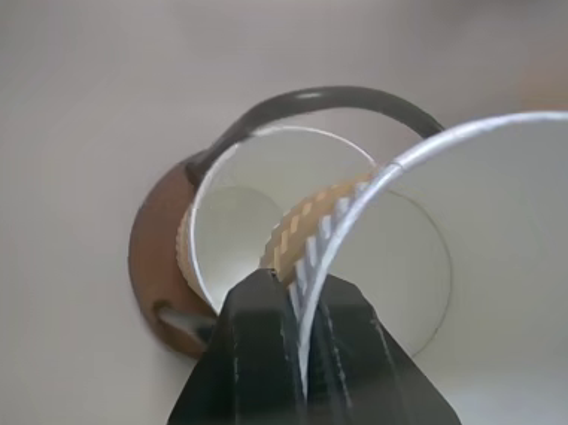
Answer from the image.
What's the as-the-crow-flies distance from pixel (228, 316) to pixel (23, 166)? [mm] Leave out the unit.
208

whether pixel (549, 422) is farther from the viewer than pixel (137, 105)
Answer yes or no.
no

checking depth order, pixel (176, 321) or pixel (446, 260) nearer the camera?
pixel (446, 260)

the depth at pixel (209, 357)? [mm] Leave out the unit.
69

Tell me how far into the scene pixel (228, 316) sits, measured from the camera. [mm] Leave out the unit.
73

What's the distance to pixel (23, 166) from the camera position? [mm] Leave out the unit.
248

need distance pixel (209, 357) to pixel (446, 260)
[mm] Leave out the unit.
84

